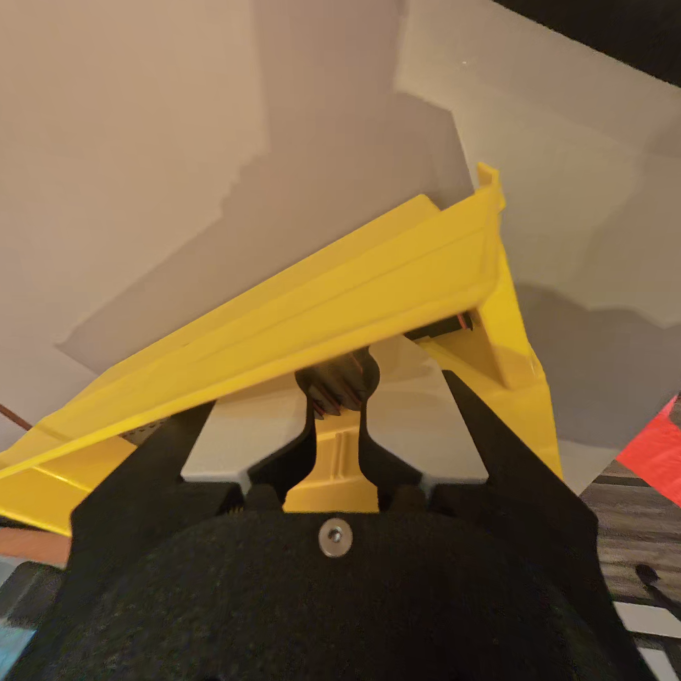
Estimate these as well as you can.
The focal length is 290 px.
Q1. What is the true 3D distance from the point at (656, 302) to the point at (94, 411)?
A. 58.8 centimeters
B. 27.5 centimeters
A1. B

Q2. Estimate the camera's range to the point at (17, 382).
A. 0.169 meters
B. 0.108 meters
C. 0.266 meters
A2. C

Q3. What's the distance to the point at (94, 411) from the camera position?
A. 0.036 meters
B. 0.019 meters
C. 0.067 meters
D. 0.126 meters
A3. D

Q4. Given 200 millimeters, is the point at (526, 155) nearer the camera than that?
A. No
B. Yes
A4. B

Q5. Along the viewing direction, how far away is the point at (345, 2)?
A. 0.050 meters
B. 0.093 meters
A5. B

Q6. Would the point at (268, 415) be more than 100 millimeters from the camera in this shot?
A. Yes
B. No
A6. B

